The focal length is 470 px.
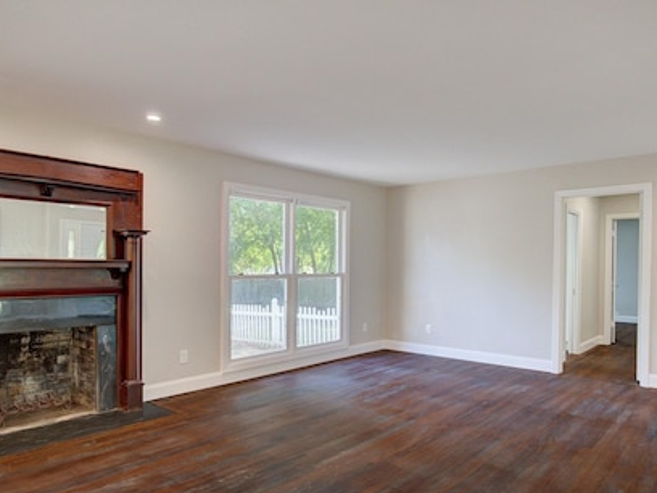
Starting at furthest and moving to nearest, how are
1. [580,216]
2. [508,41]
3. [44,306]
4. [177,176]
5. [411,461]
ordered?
1. [580,216]
2. [177,176]
3. [44,306]
4. [411,461]
5. [508,41]

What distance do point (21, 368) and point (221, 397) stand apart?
5.52 ft

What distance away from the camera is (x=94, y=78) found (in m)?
3.20

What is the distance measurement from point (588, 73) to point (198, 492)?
11.3 feet

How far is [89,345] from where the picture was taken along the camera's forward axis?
423cm

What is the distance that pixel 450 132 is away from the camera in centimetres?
425

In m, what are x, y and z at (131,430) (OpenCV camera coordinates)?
(-1.54, 1.45, 3.70)

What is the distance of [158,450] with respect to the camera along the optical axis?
3.30m

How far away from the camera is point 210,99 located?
3.52 metres

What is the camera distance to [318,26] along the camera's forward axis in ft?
8.02

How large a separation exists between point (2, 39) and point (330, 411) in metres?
3.46

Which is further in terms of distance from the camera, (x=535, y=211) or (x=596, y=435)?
(x=535, y=211)

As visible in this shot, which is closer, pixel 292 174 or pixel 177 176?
pixel 177 176

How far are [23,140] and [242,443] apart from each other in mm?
2914

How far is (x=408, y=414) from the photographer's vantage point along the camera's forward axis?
4.03 m

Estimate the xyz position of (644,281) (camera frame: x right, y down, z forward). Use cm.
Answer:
(341, 38, 489)

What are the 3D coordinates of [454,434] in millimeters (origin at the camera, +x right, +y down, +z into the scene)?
(984, 1458, 3547)

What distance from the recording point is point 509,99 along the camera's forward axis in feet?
11.1

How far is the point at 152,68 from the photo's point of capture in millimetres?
3023

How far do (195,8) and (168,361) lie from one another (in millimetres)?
3396

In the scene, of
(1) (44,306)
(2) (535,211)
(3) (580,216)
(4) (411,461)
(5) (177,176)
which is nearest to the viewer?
(4) (411,461)

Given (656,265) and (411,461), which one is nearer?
(411,461)

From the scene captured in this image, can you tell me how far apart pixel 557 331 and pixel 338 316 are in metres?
2.82
